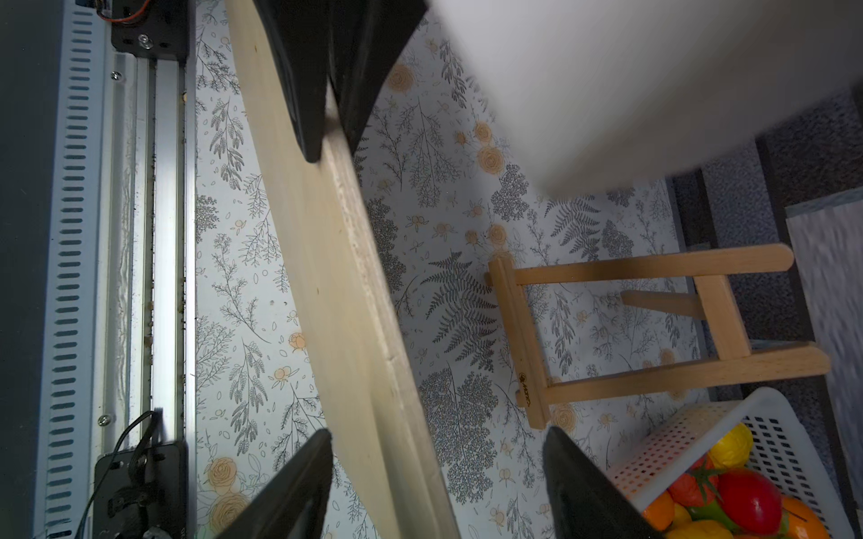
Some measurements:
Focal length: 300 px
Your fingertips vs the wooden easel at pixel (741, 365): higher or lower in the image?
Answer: The fingertips are lower in the image.
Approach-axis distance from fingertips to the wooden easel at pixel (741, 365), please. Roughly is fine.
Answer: 12 centimeters along the approach axis.
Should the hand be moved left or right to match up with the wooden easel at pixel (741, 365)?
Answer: That's right.
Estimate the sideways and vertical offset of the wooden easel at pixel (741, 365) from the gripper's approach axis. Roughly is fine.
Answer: Move the gripper 24 centimeters right and 8 centimeters down.
